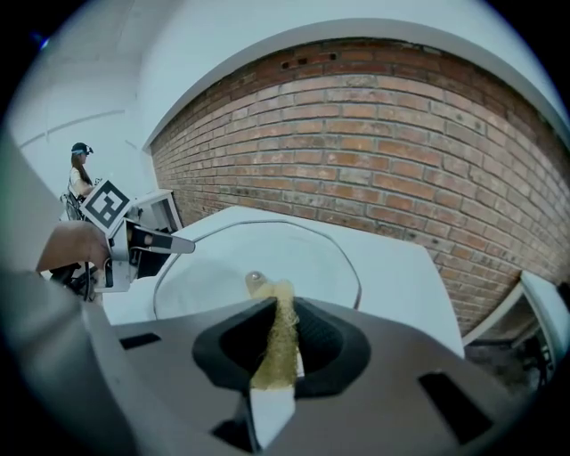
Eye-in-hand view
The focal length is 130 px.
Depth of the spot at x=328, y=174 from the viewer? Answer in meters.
0.479
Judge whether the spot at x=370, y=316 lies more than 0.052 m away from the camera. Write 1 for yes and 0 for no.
1
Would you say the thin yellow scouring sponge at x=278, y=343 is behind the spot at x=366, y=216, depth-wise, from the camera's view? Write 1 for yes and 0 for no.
0
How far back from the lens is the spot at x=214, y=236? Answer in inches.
15.6
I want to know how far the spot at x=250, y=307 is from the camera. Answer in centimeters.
8.6
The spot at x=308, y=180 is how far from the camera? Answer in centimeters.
52.6
